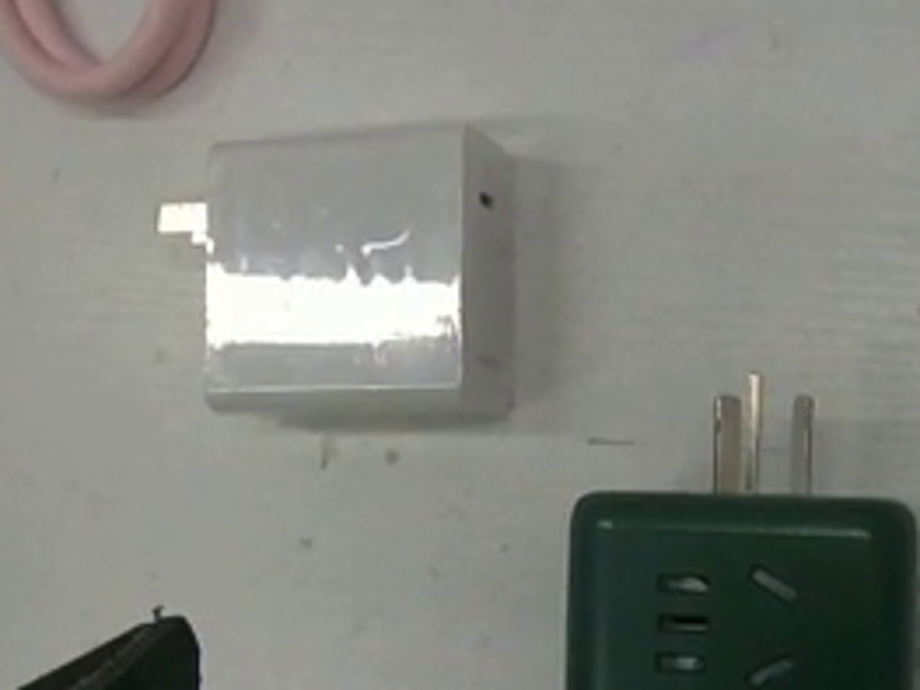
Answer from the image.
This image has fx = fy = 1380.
If x were measured rightward from the left edge, which of the plug at (743, 618) and the image centre would have the higher x, the centre or the object?
Answer: the object
Starting at the plug at (743, 618) and applying the offset to the white charger at (355, 243) twice, on which side of the white charger at (355, 243) do you land, right or left?
Answer: left
Suppose the image is rotated 180 degrees. Which of the white charger at (355, 243) or the plug at (743, 618) would end up nearer the bottom edge?
Answer: the white charger
